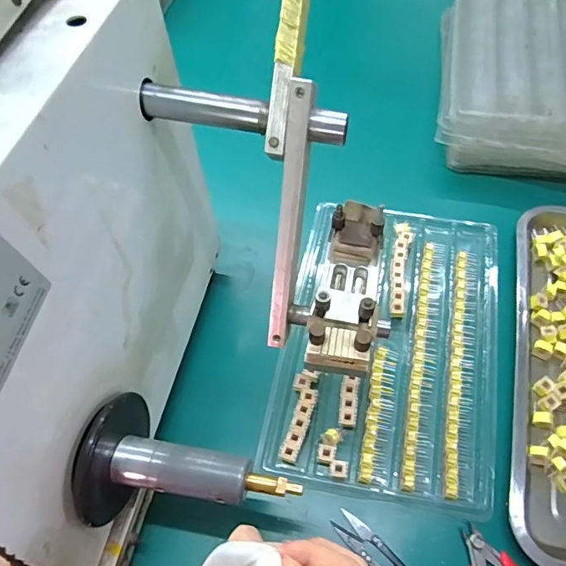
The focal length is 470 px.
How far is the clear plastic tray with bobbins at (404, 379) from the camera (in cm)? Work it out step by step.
Edge pixels: (376, 207), (376, 498)
Real span ≈ 30.4 cm
Apparent span = 498 − 207 = 291 px
Distance = focal length × real span ÷ apparent span = 470 × 30.4 ÷ 291 = 49.1 cm
